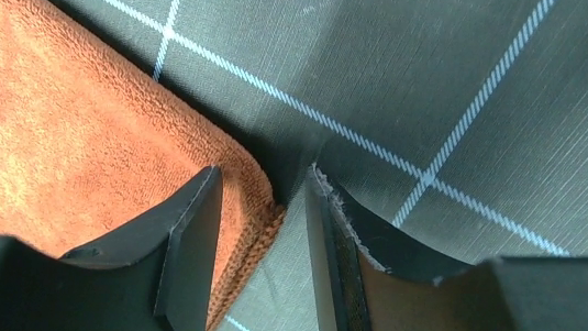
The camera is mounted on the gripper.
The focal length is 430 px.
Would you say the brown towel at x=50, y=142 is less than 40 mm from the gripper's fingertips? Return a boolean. false
